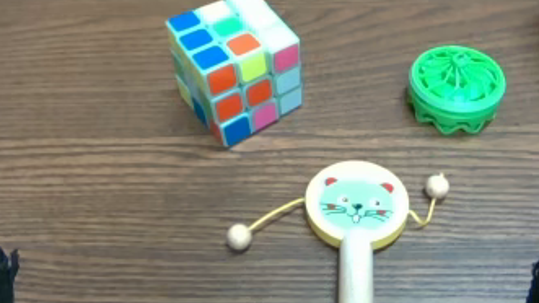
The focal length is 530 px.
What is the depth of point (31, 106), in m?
0.339
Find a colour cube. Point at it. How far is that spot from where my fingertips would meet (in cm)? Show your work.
Where the fingertips would meet: at (268, 275), depth ≈ 9.5 cm
Colour cube: at (233, 43), depth ≈ 27.8 cm
Ahead = object depth - fingertip depth = 27.8 - 9.5 = 18.3 cm
Right of the fingertips ≈ -2.0 cm
Down from the fingertips ≈ -5.7 cm
Total distance = √(ahead² + right² + down²) = √(18.3² + (-2.0)² + (-5.7)²) = 19.3 cm
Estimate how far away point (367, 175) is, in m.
0.270
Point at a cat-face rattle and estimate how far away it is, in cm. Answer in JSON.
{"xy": [357, 199], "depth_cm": 26.0}
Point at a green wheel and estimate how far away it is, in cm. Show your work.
Location: (458, 83)
Opposite edges: (409, 90), (503, 90)
Span in the image = 503 - 409 = 94 px
Actual span ≈ 5.1 cm
Distance = focal length · actual span / span in the image = 530 · 5.1 / 94 = 28.8 cm
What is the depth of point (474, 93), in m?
0.289
